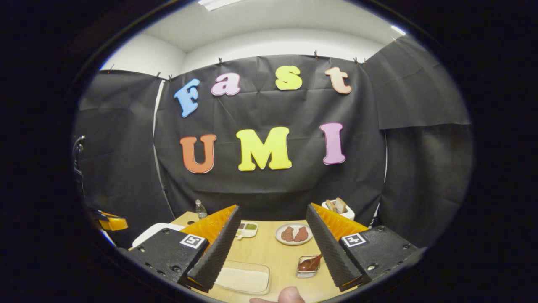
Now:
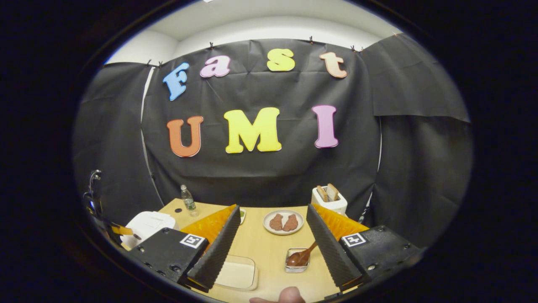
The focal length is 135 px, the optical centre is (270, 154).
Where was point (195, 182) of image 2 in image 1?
[208, 198]
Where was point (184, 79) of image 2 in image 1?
[195, 96]
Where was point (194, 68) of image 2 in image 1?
[205, 85]
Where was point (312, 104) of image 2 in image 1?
[319, 122]
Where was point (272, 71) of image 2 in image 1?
[281, 90]
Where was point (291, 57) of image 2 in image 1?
[298, 75]
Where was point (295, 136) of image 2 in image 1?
[305, 154]
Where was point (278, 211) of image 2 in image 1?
[289, 224]
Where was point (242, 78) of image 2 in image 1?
[253, 97]
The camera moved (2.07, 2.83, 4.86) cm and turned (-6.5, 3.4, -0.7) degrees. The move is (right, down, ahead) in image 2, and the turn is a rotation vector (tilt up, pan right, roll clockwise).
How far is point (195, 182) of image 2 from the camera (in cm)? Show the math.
In image 1: (208, 198)
Lens distortion: too large to triangulate
Estimated depth: about 84.9 cm
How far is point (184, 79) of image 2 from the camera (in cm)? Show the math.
In image 1: (195, 96)
Lens distortion: too large to triangulate
Estimated depth: about 70.0 cm
